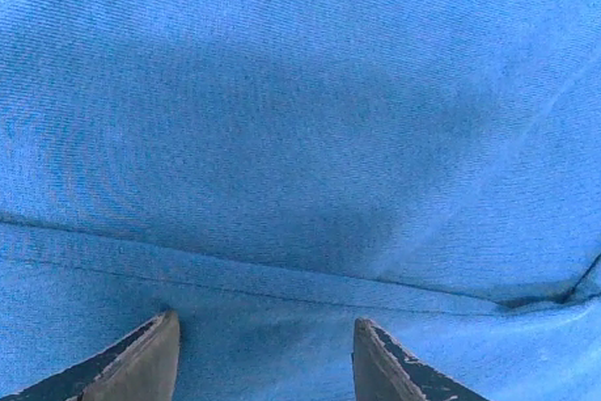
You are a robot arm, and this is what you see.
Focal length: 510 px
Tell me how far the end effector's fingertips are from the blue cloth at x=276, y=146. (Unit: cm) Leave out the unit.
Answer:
5.2
